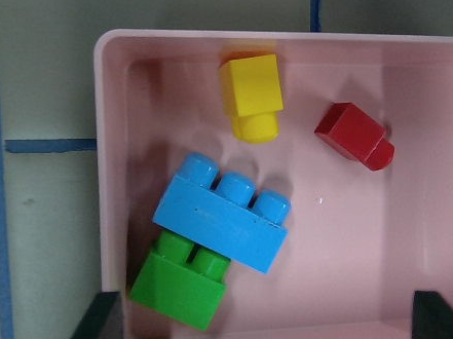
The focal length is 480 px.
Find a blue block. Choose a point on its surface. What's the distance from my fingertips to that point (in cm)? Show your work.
Where the fingertips would meet: pixel (270, 298), depth ≈ 16.0 cm
Blue block: pixel (218, 218), depth ≈ 34.4 cm
Forward = object depth - fingertip depth = 34.4 - 16.0 = 18.4 cm
Right of the fingertips ≈ -2.4 cm
Down from the fingertips ≈ 0.8 cm
Straight-line distance = sqrt(forward^2 + right^2 + down^2) = sqrt(18.4^2 + (-2.4)^2 + 0.8^2) = 18.6 cm
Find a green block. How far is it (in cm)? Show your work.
Pixel: (180, 284)
Opposite edges: (145, 262), (221, 298)
Apparent size = sqrt((221 - 145)^2 + (298 - 262)^2) = 84 px
True size ≈ 6.2 cm
Distance = focal length * true size / apparent size = 480 * 6.2 / 84 = 35.4 cm
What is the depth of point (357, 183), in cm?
39.5
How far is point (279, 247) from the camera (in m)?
0.353
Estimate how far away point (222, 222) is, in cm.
34.5
